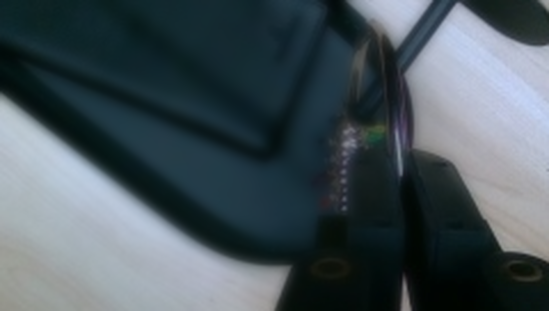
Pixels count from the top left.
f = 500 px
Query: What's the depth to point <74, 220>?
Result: Around 32.0 cm
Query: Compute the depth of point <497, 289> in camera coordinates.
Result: Around 6.4 cm
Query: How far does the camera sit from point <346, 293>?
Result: Around 6.7 cm
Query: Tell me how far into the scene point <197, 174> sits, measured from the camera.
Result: Around 30.8 cm
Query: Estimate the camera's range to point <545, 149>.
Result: Around 28.4 cm
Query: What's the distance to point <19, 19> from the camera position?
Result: Around 30.1 cm
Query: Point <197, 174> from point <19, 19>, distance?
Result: Around 12.7 cm
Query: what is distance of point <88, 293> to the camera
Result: Around 32.0 cm
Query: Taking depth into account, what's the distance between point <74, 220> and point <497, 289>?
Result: Around 29.6 cm
